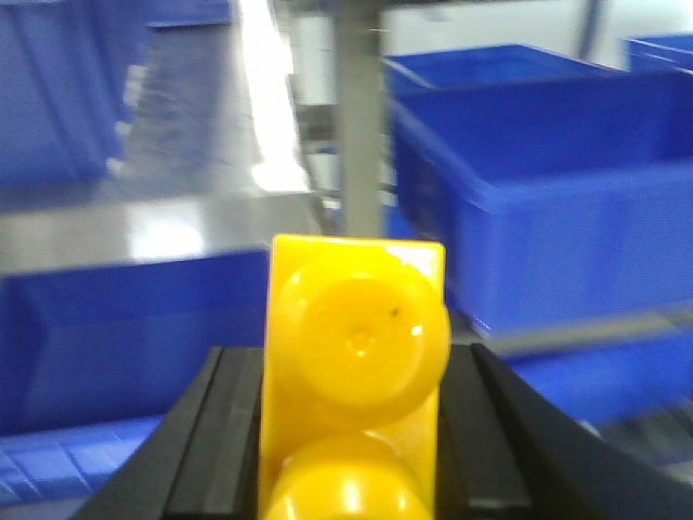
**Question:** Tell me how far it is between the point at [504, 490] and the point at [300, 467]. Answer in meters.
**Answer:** 0.032 m

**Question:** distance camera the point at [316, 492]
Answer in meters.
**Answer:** 0.082 m

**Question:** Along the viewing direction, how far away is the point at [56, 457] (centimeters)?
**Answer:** 65.5 cm

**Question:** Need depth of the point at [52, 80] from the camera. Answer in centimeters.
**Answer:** 41.5 cm

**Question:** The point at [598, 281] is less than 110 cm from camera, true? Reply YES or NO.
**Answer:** YES

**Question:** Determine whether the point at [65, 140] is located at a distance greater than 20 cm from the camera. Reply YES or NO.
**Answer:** YES

